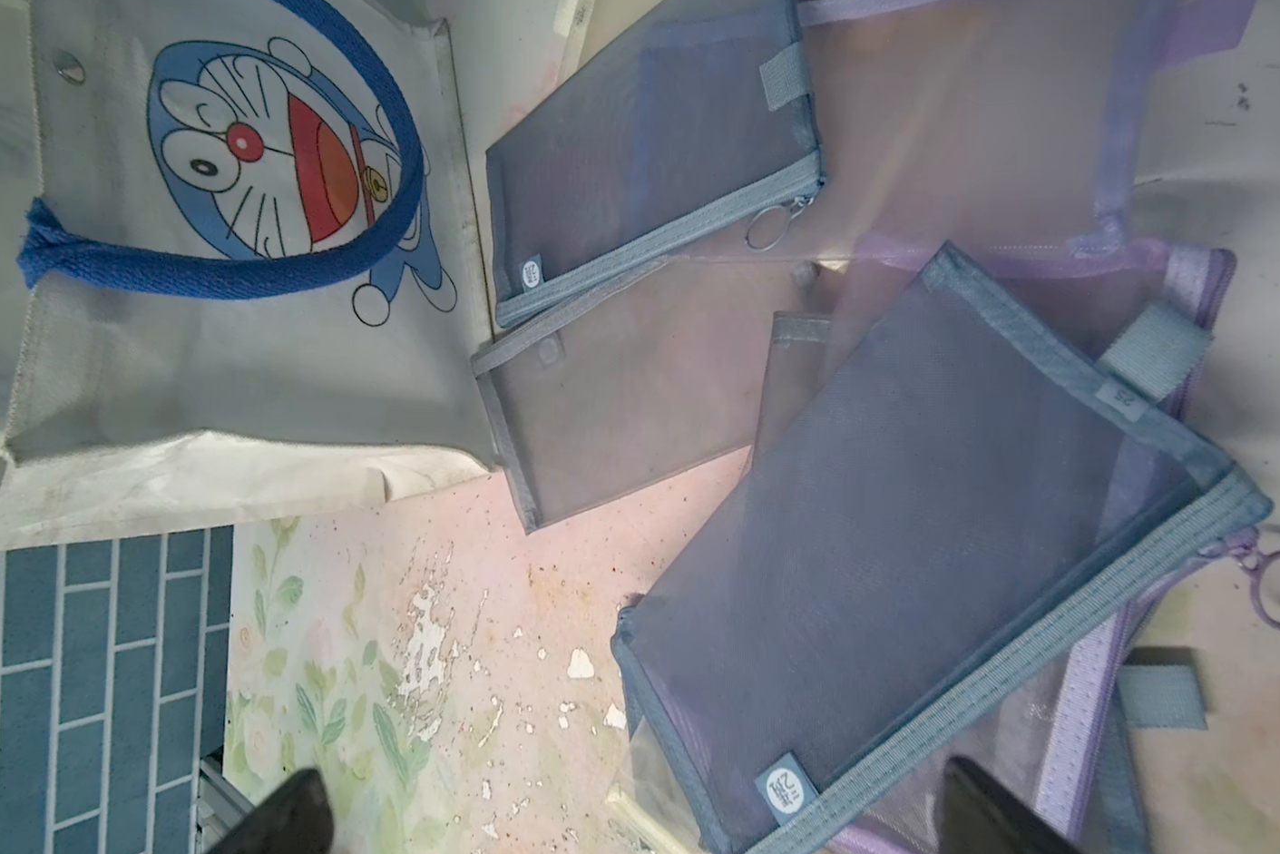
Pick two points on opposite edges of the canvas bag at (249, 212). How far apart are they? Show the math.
Real size ≈ 24.1 cm
Opposite edges: (34, 212), (472, 212)
Size in pixels = 472 - 34 = 438 px
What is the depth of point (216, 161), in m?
0.292
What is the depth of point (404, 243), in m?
0.379
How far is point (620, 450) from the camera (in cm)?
35.5
